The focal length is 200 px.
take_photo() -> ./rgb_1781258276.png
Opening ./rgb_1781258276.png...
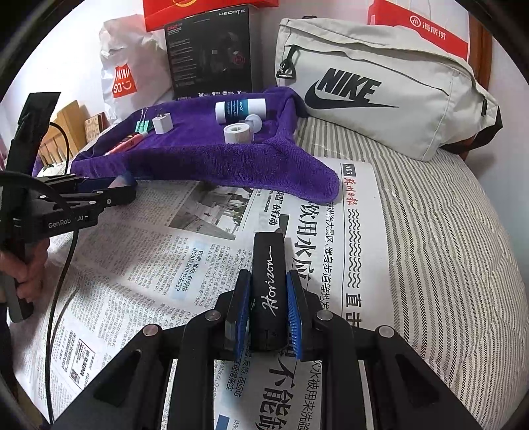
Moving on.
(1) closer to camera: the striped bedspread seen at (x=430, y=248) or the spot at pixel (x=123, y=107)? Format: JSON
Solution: {"answer": "striped bedspread seen at (x=430, y=248)"}
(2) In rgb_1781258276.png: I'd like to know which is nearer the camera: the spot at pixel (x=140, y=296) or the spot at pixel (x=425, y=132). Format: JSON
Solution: {"answer": "spot at pixel (x=140, y=296)"}
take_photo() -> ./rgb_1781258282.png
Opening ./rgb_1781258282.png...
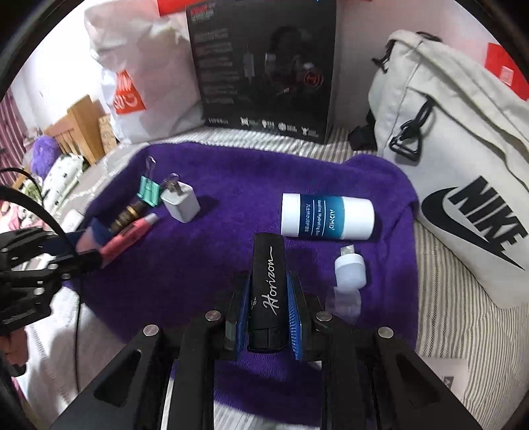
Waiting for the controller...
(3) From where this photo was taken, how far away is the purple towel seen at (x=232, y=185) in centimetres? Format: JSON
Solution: {"answer_cm": 21.7}
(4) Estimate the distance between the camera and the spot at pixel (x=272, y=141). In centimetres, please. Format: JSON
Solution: {"answer_cm": 28.4}
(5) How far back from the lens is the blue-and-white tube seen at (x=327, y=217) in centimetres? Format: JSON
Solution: {"answer_cm": 15.0}
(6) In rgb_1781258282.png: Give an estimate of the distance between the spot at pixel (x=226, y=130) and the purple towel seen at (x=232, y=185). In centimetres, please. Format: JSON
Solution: {"answer_cm": 15.9}
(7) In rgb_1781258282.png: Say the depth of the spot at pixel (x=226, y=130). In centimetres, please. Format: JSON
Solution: {"answer_cm": 31.5}
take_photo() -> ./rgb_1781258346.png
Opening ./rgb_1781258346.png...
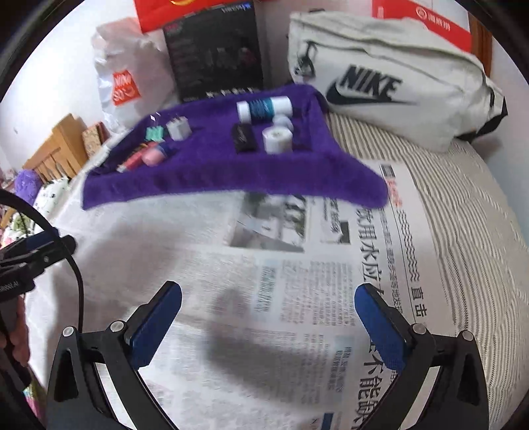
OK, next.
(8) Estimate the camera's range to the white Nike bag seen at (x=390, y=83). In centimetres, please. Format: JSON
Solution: {"answer_cm": 19.4}
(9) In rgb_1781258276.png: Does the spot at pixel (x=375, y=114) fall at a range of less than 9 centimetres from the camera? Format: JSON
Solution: {"answer": false}
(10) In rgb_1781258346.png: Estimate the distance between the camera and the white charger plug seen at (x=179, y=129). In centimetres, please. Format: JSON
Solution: {"answer_cm": 26.7}
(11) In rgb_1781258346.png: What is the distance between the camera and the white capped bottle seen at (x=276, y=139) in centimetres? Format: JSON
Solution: {"answer_cm": 18.9}
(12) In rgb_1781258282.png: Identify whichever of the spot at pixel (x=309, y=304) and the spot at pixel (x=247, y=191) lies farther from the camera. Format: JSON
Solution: {"answer": "spot at pixel (x=247, y=191)"}
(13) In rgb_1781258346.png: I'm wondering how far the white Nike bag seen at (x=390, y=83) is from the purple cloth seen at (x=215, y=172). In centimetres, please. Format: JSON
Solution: {"answer_cm": 26.5}
